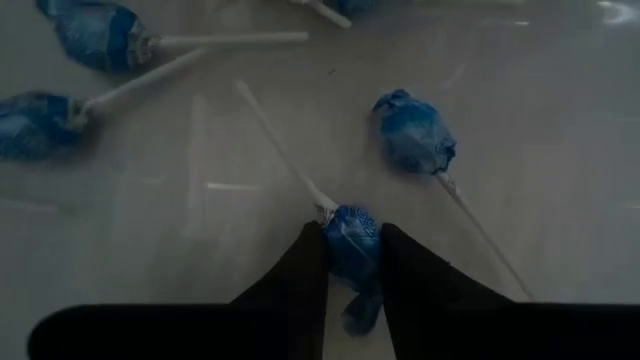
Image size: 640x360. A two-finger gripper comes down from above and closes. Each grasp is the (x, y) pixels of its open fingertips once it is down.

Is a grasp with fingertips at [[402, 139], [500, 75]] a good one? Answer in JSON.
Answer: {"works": false, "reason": "finger_hits_object"}

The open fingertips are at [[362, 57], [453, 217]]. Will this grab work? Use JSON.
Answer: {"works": true}

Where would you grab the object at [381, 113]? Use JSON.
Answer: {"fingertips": [[353, 165], [453, 111]]}

